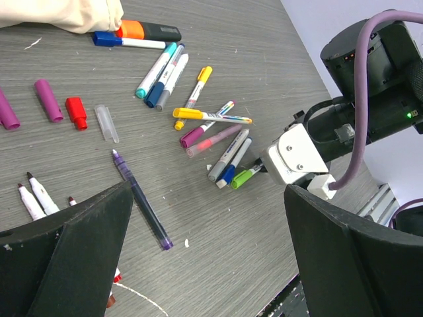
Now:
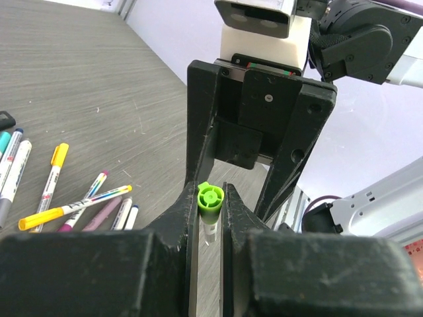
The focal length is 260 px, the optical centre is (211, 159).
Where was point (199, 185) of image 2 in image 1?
moved
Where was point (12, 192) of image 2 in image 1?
[171, 88]
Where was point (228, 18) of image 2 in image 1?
moved
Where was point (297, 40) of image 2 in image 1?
out of view
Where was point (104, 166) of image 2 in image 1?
[232, 97]
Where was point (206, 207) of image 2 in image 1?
moved
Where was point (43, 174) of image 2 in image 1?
[190, 85]
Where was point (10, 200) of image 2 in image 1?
[170, 93]
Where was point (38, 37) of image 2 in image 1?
out of view
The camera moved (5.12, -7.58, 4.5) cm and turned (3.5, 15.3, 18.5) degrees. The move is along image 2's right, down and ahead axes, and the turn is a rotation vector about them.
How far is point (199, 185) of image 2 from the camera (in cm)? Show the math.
In image 1: it moved, so can't triangulate
Estimated depth ≈ 13.0 cm
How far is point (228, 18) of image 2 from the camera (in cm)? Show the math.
In image 1: it moved, so can't triangulate
Estimated depth ≈ 15.1 cm
